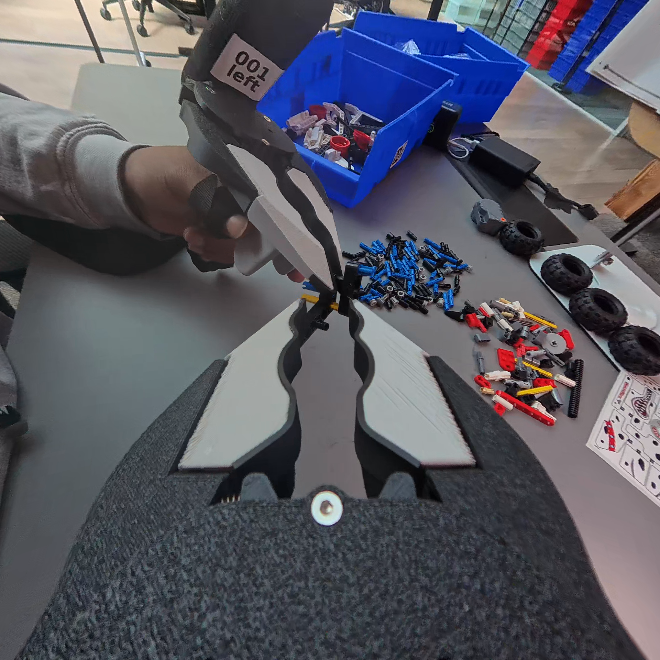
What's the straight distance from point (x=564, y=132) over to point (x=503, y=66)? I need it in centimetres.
About 319.2 cm apart.
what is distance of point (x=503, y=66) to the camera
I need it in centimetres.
About 51.5 cm from the camera.
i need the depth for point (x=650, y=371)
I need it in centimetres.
28.8 cm, roughly.
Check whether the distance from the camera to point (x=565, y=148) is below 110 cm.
nope
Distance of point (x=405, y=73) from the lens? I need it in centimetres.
That's 45.9 cm.
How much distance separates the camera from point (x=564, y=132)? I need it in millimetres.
Roughly 2646 mm.
